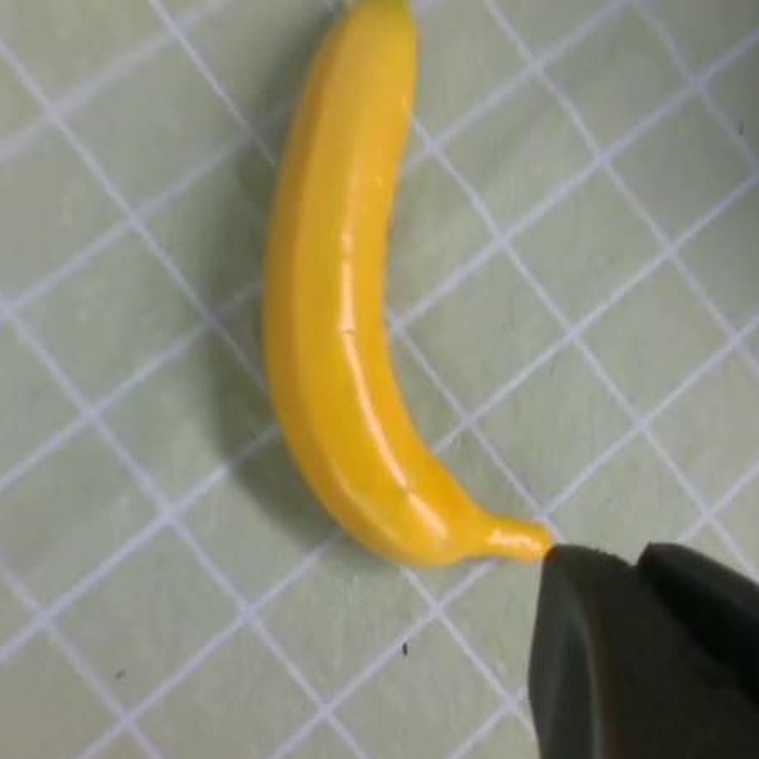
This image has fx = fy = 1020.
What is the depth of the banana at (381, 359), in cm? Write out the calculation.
Actual span ≈ 15.3 cm
Opposite edges: (306, 76), (436, 564)
Apparent span = √((436 - 306)² + (564 - 76)²) = 505 px
Depth = focal length × actual span / apparent span = 1020 × 15.3 / 505 = 30.9 cm
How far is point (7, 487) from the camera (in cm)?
31.0
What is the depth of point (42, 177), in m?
0.319
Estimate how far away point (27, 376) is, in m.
0.313
